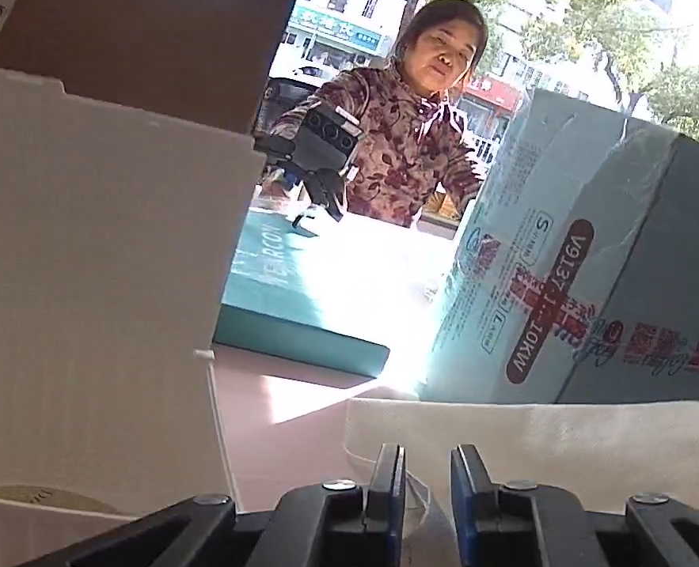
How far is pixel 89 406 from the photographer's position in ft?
0.848

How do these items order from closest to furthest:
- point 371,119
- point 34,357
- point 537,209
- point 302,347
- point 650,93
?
1. point 34,357
2. point 537,209
3. point 302,347
4. point 371,119
5. point 650,93

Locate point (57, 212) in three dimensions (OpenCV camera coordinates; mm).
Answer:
(-118, -30, 218)

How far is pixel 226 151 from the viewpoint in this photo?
228mm

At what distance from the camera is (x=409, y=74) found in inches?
49.25

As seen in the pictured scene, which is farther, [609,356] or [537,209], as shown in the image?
[537,209]

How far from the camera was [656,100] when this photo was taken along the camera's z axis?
3575mm

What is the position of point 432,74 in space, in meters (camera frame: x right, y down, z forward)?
(0.173, -0.461, 1.239)

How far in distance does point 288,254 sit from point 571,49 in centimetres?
377.1

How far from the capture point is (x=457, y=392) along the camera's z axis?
446mm

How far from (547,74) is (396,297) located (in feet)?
11.715

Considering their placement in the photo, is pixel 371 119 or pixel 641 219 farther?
pixel 371 119

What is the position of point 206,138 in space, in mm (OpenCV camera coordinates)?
(-57, -57, 223)

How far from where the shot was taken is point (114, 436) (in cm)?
26.9

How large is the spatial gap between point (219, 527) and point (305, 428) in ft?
1.070

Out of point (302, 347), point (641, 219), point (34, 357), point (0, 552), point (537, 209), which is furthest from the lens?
point (302, 347)

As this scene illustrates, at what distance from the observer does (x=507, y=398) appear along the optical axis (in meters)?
0.392

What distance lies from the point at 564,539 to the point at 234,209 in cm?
19.3

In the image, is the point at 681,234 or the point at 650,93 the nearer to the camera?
the point at 681,234

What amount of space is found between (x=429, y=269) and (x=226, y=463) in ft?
2.244

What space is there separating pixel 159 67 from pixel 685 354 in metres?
0.392

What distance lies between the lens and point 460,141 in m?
1.307

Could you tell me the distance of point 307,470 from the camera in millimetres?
361
